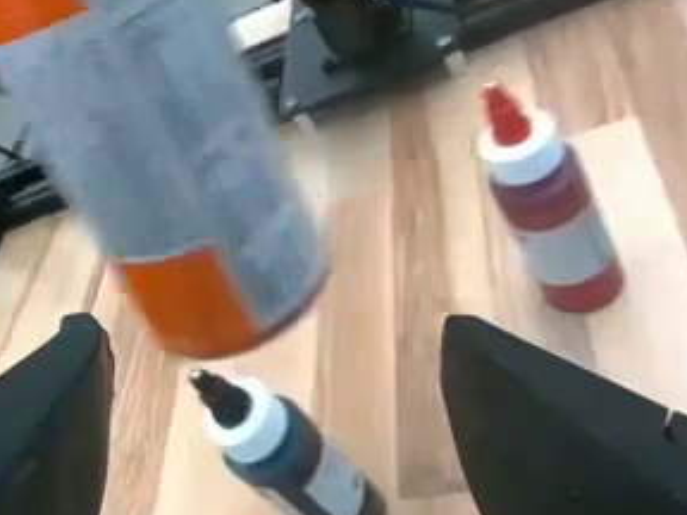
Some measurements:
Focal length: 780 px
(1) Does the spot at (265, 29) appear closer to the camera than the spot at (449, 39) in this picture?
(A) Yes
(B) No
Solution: B
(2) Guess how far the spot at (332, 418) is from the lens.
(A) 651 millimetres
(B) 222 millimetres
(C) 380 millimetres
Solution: C
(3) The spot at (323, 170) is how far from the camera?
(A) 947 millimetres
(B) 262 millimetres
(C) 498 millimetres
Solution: C
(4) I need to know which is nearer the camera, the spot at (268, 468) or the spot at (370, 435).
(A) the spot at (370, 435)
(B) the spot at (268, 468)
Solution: B
